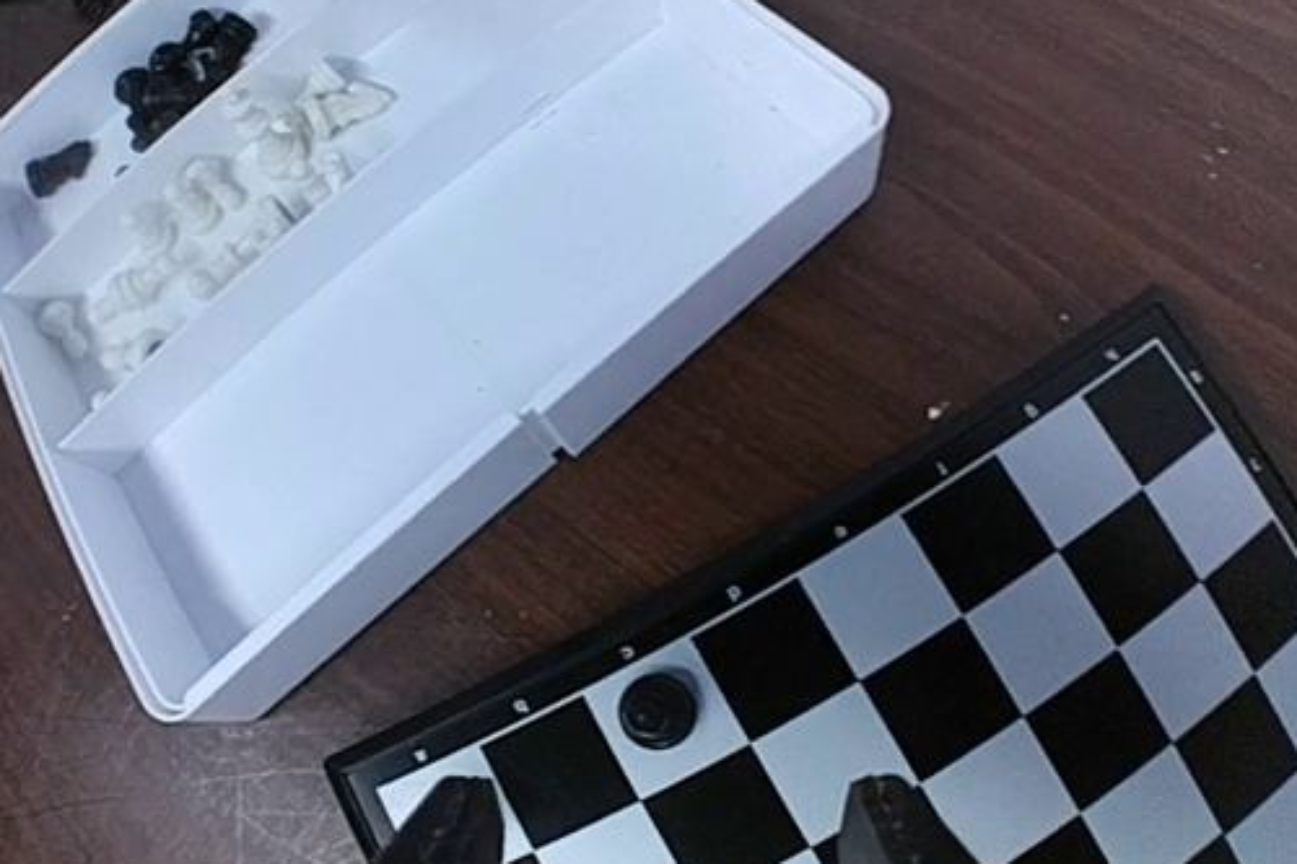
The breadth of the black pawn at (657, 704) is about 1.9 centimetres.
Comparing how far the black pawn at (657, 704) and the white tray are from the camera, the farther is the white tray.
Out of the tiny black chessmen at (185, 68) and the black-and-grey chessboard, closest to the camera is the black-and-grey chessboard.
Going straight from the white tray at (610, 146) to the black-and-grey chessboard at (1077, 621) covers 20.7 centimetres.
